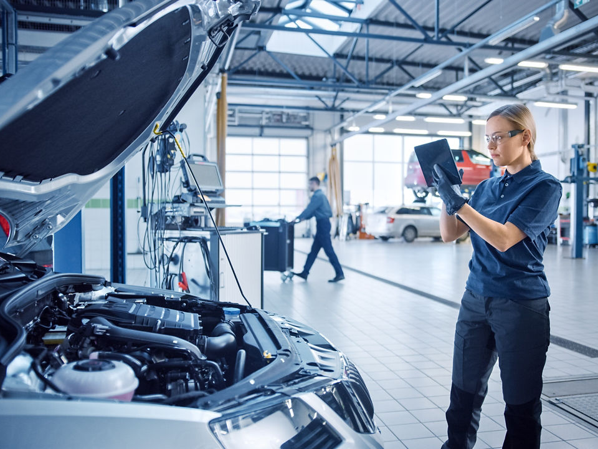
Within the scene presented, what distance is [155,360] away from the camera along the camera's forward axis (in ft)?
4.66

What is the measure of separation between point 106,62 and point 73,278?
3.14ft

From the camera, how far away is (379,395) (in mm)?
2869

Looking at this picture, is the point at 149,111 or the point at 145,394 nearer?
the point at 145,394

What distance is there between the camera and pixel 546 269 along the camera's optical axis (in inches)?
334

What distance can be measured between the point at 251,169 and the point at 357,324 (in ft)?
50.4

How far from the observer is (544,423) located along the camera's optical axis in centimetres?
246

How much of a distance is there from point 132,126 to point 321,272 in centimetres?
686

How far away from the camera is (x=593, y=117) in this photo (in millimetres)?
14071

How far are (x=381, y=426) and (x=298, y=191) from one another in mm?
17368

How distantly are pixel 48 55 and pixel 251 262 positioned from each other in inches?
143

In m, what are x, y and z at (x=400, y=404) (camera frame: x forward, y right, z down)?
(2.74, 0.58, 1.02)

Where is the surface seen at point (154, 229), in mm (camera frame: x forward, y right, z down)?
(4517, -1291, 48)

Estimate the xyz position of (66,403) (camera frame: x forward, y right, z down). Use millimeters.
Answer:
(980, -446, 346)

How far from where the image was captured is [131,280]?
7.28 m

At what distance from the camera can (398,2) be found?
8890 millimetres

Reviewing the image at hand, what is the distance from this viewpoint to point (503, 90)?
13086 millimetres

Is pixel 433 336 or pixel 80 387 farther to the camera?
pixel 433 336

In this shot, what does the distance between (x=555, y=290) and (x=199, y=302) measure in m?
5.83

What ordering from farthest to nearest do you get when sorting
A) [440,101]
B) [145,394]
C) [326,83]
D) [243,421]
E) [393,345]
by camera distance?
[440,101]
[326,83]
[393,345]
[145,394]
[243,421]

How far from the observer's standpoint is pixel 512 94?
43.9ft

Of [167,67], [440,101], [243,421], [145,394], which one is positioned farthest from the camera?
[440,101]

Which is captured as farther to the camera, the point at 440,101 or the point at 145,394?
the point at 440,101
